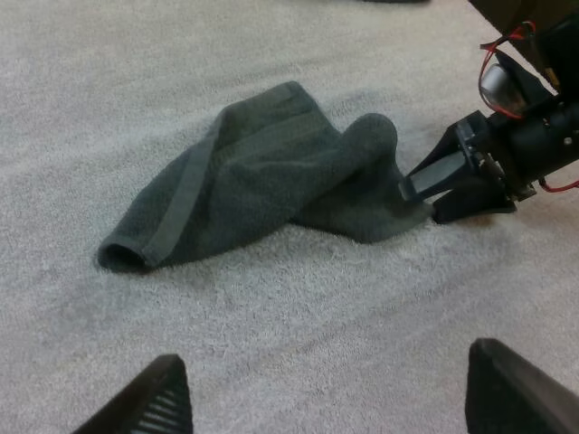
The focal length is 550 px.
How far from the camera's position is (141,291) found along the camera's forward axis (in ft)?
1.314

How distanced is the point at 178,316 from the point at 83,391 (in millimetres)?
77

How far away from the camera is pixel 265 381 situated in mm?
390

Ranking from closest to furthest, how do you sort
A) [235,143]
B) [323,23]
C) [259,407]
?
[259,407], [235,143], [323,23]

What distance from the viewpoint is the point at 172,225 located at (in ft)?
1.416

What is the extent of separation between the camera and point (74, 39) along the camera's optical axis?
50.6 centimetres

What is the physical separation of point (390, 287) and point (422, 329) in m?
0.042

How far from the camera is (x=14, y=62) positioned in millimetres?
475

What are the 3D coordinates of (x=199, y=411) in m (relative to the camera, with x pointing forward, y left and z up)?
(0.367, 0.067, -0.122)

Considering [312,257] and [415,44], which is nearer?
[312,257]

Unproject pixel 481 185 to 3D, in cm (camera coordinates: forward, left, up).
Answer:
(46.1, -15.0, 3.5)

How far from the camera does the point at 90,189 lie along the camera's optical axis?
43.2cm

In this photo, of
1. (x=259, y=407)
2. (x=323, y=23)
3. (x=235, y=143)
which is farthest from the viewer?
(x=323, y=23)

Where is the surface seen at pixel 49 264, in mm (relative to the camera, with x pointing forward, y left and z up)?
(394, 178, -26)

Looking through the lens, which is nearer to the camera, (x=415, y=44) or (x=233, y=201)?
(x=233, y=201)

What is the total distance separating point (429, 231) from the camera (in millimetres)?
497

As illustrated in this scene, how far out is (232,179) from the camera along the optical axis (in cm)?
46.8

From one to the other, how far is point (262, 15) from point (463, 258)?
1.076 ft

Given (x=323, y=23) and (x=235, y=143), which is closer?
(x=235, y=143)

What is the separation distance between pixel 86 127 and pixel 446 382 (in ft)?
1.165

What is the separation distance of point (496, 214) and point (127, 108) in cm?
35.3

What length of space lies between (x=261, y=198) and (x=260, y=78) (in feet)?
0.472

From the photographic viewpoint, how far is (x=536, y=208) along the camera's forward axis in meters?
0.550
